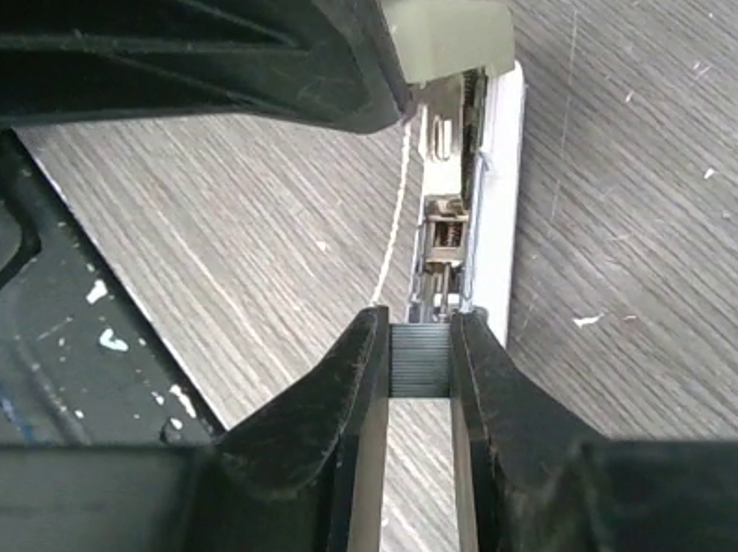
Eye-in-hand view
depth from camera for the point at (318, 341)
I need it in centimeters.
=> 25.2
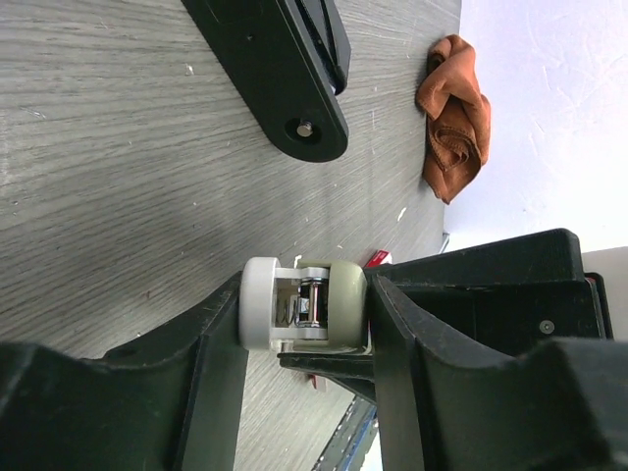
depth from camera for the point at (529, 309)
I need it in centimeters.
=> 16.6
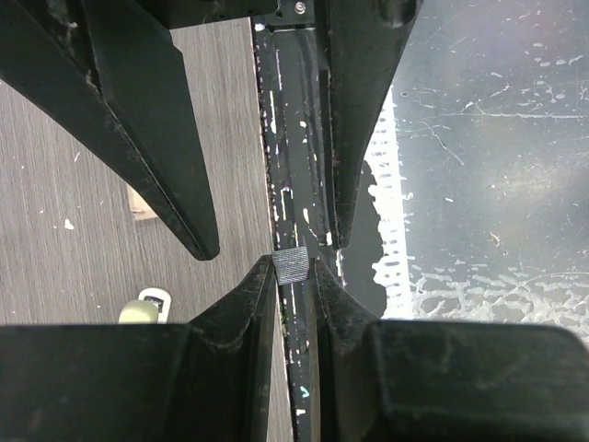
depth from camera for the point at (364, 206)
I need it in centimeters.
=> 35.6
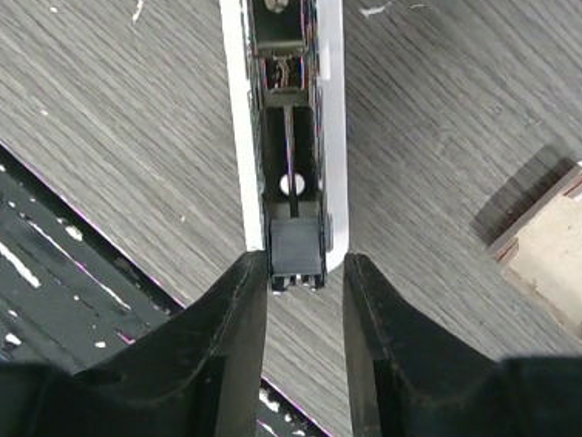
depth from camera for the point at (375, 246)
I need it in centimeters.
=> 19.8
